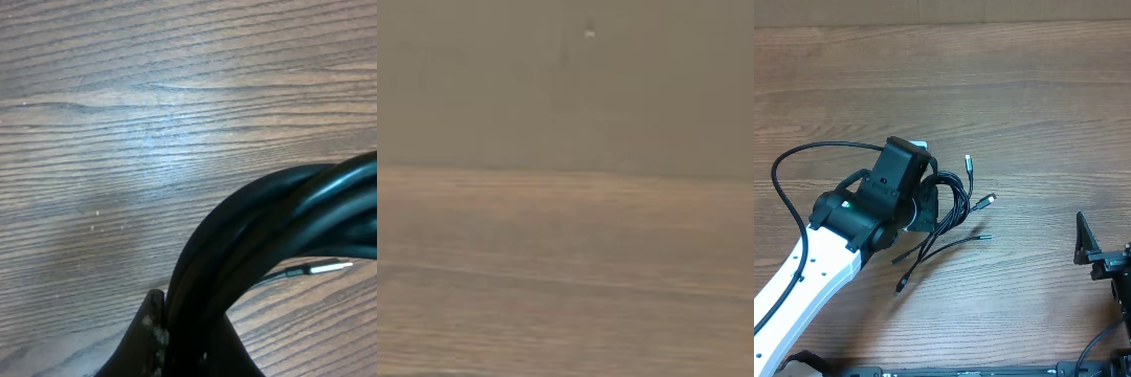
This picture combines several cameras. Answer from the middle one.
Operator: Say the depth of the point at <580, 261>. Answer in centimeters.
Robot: The point at <580, 261> sits about 51.4 cm away.
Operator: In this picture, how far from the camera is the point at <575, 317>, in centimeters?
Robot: The depth is 45.7 cm.
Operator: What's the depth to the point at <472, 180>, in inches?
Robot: I'd say 24.1 in.
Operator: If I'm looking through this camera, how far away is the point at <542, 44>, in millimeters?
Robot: I'd say 601 mm.
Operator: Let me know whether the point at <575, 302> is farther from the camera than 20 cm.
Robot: yes
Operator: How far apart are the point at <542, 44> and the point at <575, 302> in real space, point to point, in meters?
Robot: My estimate is 0.215 m.
